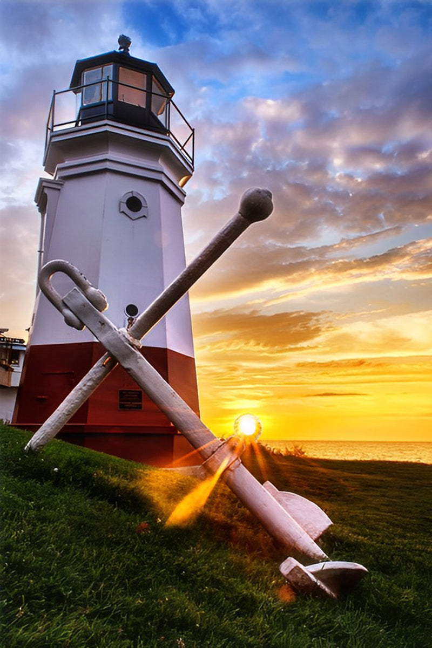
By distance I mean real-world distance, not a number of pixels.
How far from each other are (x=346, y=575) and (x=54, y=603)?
2.46 metres

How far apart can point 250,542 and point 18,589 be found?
271 centimetres

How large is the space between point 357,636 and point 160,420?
6.91 metres

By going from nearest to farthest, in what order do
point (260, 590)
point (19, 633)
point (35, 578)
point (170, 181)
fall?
point (19, 633), point (35, 578), point (260, 590), point (170, 181)

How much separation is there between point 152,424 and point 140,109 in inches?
319

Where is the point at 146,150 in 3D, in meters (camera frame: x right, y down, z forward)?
(-1.71, -4.24, 11.71)

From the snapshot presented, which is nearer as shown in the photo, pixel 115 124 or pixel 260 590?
pixel 260 590

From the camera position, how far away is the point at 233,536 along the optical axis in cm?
507

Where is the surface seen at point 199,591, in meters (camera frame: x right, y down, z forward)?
(-0.13, 2.06, 3.70)

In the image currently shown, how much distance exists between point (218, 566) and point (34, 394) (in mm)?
7560

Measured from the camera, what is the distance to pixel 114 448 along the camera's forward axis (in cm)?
970

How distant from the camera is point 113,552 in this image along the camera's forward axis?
12.7 feet

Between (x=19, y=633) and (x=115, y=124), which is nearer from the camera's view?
(x=19, y=633)

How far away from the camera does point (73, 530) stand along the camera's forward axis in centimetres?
405

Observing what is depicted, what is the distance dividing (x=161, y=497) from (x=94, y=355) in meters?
5.19

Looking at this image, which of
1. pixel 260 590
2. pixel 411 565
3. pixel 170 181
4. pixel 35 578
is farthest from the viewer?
pixel 170 181

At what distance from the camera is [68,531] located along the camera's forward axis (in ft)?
13.0

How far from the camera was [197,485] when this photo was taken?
254 inches

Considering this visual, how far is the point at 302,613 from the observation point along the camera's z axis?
370 centimetres

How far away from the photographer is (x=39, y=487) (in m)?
4.83

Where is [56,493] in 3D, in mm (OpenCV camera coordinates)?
(-1612, 1713, 4852)

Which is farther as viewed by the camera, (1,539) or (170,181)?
(170,181)

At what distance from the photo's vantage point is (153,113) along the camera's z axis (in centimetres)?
1298
